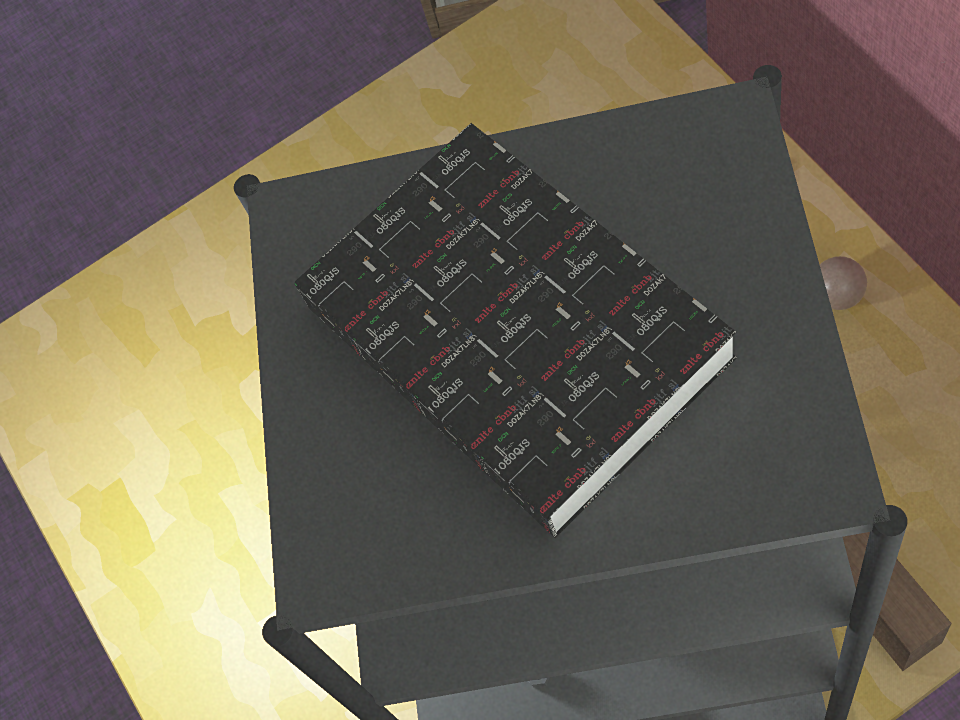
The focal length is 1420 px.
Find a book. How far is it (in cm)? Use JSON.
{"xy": [518, 326], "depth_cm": 83.1}
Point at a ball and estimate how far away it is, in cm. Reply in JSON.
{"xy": [843, 282], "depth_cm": 147.3}
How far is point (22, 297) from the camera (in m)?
2.526
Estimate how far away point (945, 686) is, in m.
1.982
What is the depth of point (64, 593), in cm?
226.7
